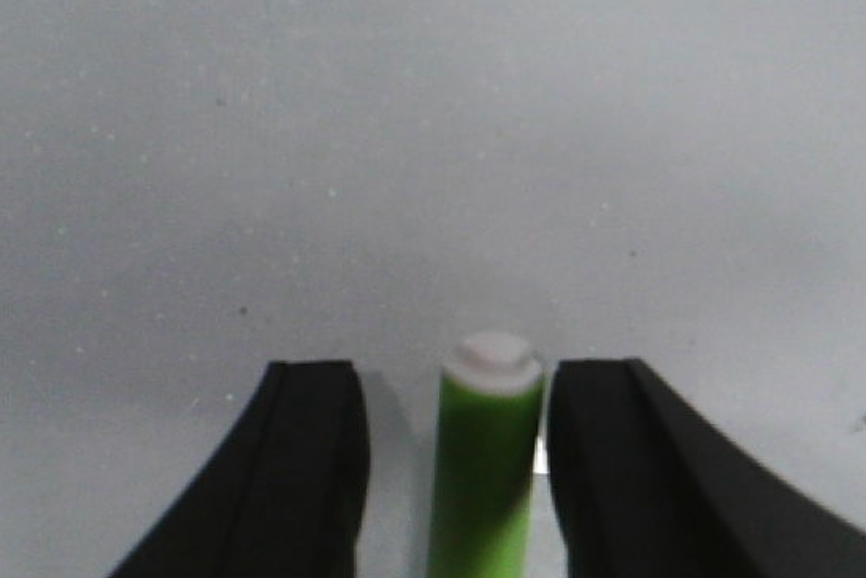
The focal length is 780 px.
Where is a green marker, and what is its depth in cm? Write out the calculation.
Pixel: (492, 380)
Endpoints: (436, 464), (529, 474)
Size in the image = √((529 - 436)² + (474 - 464)²) = 94 px
Physical size ≈ 1.4 cm
Depth = focal length × physical size / size in the image = 780 × 1.4 / 94 = 11.6 cm
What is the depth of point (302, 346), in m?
0.130
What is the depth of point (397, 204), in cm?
12.7
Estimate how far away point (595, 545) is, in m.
0.084
